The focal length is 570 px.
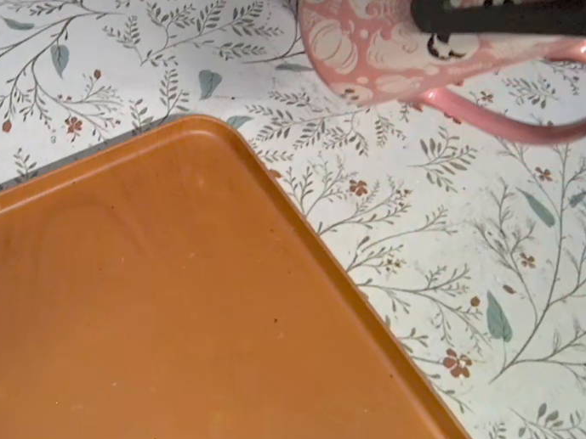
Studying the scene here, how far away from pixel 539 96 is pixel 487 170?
0.376 feet

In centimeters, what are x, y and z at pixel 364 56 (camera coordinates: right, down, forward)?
(3.2, -7.7, 31.3)

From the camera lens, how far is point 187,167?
402 millimetres

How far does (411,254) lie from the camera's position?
452 mm

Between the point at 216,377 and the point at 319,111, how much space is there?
229 millimetres

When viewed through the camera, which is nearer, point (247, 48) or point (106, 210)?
point (106, 210)

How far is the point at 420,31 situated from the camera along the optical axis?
29.2 centimetres

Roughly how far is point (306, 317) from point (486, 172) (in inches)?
8.42

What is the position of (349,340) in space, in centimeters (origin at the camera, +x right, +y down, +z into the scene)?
(3.0, 7.0, 39.1)

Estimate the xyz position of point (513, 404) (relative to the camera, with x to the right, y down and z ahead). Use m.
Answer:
(0.126, 0.107, 0.425)

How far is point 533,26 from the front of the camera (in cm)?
25.9

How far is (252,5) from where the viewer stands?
1.696 ft

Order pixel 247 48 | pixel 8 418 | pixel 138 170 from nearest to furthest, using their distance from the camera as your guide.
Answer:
1. pixel 8 418
2. pixel 138 170
3. pixel 247 48

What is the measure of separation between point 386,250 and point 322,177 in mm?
65

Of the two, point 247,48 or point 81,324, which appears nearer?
point 81,324

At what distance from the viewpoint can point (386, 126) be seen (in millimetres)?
506

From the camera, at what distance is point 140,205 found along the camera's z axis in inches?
14.66

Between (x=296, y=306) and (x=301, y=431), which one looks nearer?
(x=301, y=431)

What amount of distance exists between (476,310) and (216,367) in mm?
194

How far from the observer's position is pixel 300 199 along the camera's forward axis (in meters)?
0.435

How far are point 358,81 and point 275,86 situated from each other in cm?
16.4

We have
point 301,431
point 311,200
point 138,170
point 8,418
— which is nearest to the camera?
point 8,418

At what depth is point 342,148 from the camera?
0.475 meters
